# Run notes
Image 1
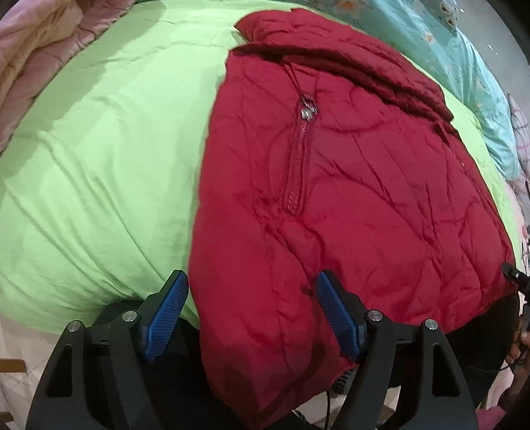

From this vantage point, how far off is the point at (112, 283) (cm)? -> 11.9 centimeters
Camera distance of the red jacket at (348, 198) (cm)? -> 15.0 centimeters
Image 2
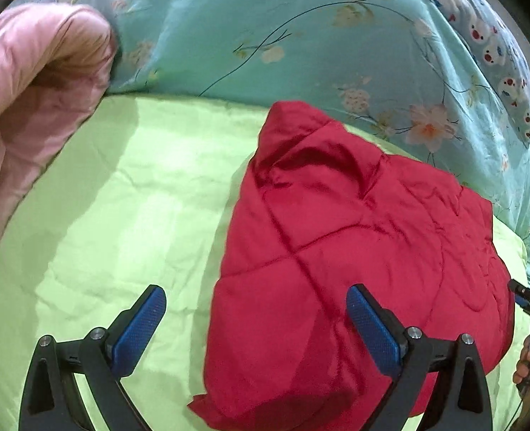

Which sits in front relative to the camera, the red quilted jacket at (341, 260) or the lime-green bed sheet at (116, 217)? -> the red quilted jacket
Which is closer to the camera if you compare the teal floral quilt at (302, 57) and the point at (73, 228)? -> the point at (73, 228)
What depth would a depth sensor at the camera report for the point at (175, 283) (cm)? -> 18.7 centimeters
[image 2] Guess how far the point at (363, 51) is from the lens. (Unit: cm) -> 22.1 centimeters
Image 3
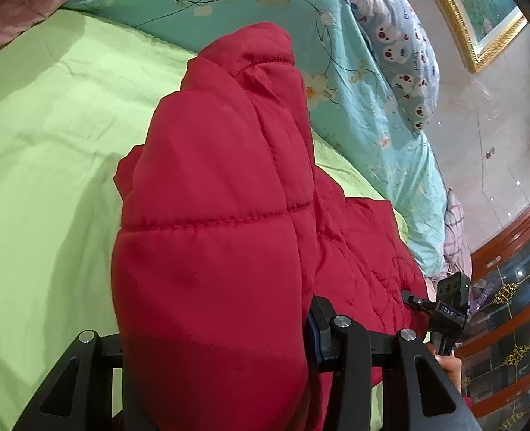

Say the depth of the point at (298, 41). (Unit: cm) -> 36.1 centimeters
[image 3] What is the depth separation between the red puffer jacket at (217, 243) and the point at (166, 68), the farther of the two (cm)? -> 25.4 centimeters
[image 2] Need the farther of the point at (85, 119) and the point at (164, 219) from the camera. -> the point at (85, 119)
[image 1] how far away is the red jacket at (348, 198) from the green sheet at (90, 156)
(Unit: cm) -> 22.9 centimeters
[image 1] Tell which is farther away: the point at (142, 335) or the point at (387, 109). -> the point at (387, 109)
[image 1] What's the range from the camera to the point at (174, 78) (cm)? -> 21.0 centimeters
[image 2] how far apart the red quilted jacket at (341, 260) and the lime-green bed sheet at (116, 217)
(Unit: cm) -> 22.9 centimeters
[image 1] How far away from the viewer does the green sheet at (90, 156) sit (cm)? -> 14.3 centimeters
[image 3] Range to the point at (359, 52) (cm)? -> 39.3 centimeters
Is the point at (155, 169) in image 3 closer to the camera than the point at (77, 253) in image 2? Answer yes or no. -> yes
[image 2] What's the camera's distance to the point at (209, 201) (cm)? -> 24.0 centimeters
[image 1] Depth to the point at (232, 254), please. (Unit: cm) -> 9.7 centimeters
